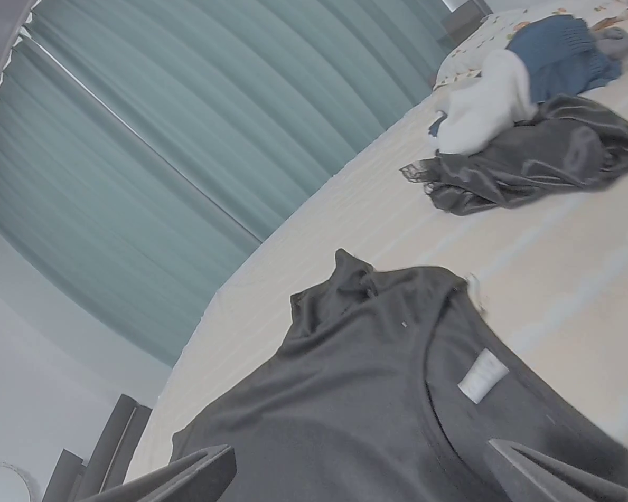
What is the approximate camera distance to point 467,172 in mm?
269

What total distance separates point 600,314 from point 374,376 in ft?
0.583

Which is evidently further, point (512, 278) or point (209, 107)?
point (209, 107)

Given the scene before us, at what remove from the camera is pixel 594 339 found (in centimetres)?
10.1

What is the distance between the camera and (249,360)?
0.464 meters

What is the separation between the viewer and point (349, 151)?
151.3 cm

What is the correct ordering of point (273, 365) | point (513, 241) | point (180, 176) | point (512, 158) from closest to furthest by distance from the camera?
1. point (513, 241)
2. point (512, 158)
3. point (273, 365)
4. point (180, 176)

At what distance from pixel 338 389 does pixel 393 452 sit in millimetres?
93

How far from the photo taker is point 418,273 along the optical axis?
9.55 inches

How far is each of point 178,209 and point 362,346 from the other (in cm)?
175.1

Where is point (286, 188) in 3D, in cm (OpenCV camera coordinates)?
(-16.4, -36.2, 161.9)

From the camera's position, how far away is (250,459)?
0.813 ft

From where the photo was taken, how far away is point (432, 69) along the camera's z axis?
132.8 cm

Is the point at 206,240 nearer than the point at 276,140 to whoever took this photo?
No

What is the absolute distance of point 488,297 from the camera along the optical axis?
0.185 meters

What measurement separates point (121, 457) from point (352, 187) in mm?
2380

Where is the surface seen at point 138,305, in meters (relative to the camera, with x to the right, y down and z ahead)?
(-1.454, 0.381, 2.047)

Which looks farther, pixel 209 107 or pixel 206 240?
pixel 206 240

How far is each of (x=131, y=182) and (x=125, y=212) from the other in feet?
0.734

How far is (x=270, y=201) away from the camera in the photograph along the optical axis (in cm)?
165.5

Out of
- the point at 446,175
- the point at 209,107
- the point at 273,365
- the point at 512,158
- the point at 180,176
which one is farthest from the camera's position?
the point at 180,176

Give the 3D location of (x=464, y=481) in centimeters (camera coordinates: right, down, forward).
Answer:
(8.0, 12.3, 10.0)

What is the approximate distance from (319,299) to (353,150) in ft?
4.300
